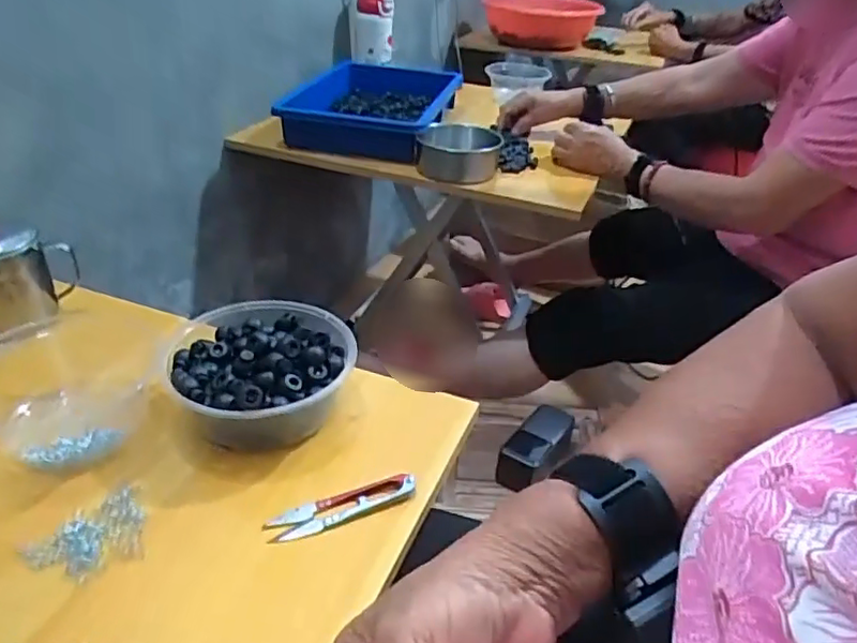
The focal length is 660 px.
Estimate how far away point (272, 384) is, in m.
0.482
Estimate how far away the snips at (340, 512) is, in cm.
44.5
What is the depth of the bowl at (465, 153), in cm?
99.0
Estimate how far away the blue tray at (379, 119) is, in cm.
114.3
